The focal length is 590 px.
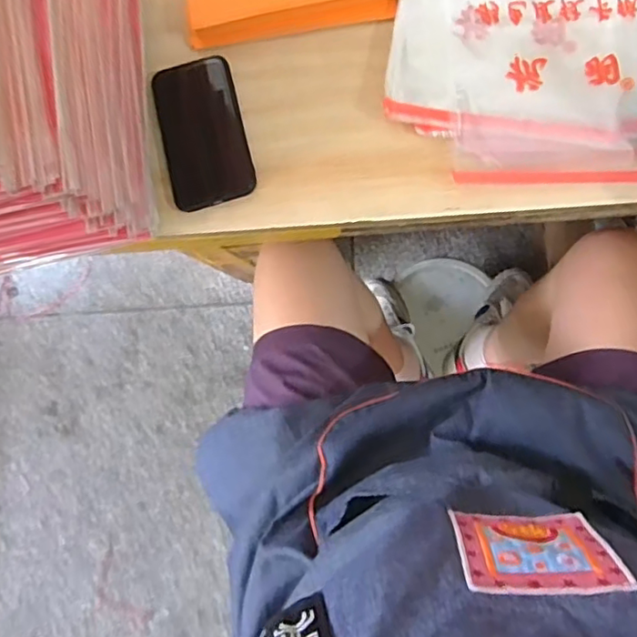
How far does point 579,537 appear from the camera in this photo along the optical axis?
0.331m

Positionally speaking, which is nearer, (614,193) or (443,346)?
(614,193)

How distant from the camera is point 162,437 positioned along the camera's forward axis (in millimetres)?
1386

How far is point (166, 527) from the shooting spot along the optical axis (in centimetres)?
137.4

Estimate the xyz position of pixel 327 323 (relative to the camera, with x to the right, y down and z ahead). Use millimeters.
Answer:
(15, -1, 663)

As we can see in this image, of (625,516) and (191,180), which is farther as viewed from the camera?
(191,180)

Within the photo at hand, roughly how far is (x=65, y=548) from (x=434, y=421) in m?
1.064

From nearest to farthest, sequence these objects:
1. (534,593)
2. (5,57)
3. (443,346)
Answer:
(534,593)
(5,57)
(443,346)

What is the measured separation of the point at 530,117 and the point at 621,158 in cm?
9.5

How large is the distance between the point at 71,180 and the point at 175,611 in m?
1.147

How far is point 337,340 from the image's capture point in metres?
0.663

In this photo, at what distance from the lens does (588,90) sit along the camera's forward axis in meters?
0.501

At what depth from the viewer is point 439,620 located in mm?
278

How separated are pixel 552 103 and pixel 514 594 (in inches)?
16.34

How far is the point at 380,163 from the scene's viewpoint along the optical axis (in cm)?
54.2

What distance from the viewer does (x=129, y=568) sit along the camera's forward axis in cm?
137.6

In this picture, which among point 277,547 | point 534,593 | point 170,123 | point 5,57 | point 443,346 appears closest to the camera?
point 534,593

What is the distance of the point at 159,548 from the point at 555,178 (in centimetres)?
115.3

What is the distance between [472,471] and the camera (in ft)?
1.595

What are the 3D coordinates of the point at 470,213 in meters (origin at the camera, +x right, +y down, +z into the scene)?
(0.141, -0.098, 0.523)

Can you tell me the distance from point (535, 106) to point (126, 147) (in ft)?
1.208

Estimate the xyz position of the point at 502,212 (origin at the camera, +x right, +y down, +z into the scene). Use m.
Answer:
(0.175, -0.100, 0.527)
